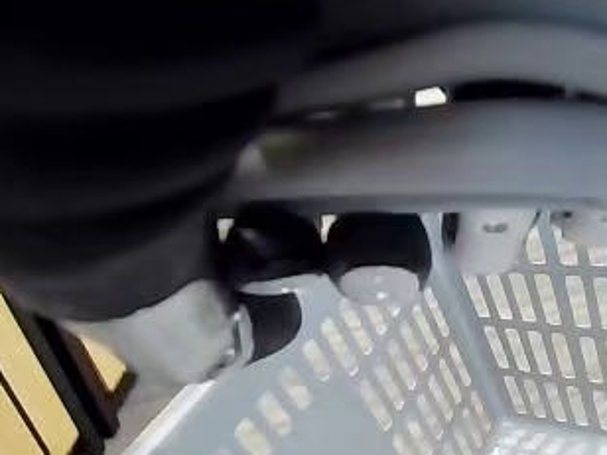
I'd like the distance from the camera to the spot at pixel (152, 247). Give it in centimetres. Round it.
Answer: 7
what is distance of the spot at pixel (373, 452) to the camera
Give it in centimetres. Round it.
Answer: 27
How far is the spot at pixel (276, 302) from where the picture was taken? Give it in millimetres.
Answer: 110
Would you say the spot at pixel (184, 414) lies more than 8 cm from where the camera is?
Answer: yes
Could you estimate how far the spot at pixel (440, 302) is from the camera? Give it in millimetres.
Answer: 315
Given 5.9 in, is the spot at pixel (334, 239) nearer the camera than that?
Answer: yes
